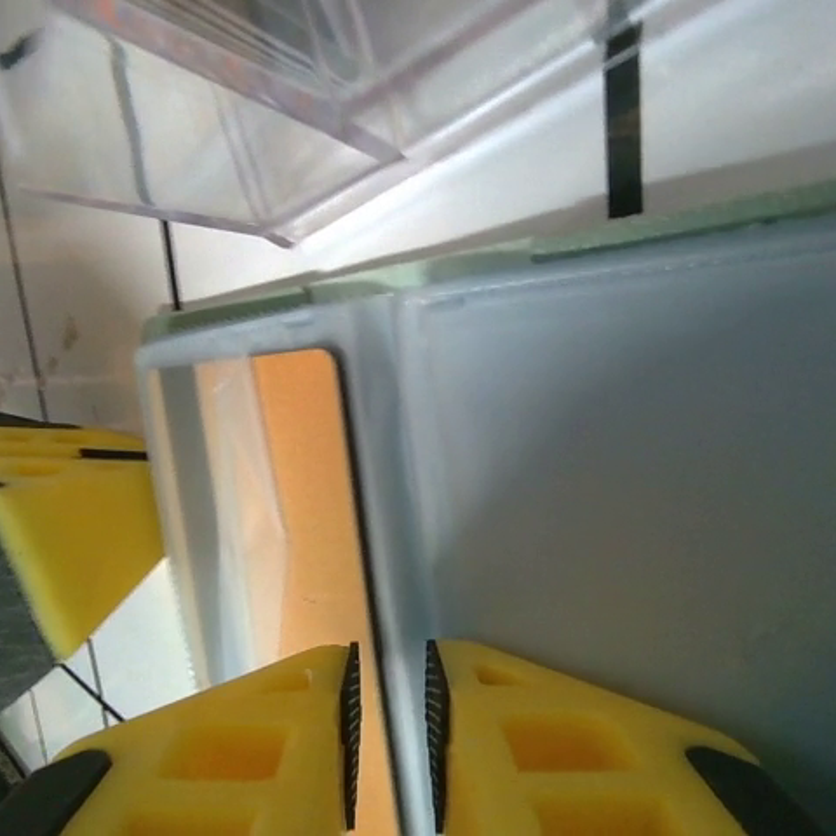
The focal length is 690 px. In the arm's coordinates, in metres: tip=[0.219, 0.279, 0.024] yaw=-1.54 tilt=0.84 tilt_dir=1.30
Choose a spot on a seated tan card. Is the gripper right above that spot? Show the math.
Seated tan card: at (295, 507)
Where the gripper would land: (424, 662)
Gap right in the picture ≈ -0.026 m
Gap up in the picture ≈ 0.017 m
Picture right, in the arm's axes = (cos(yaw), sin(yaw)) = (cos(-1.54), sin(-1.54)) = (0.031, -1.000)
Picture up, in the arm's axes = (-sin(yaw), cos(yaw)) = (1.000, 0.031)
Move = gap right × picture right + gap up × picture up = -0.026 × (0.031, -1.000) + 0.017 × (1.000, 0.031) = (0.016, 0.027) m
Target = tip + move = (0.219, 0.279) + (0.016, 0.027) = (0.235, 0.306) m
Length of the move = √(0.016² + 0.027²) = 0.031 m
Lined up (within 0.02 m)? 0.031 ≥ 0.02, so no
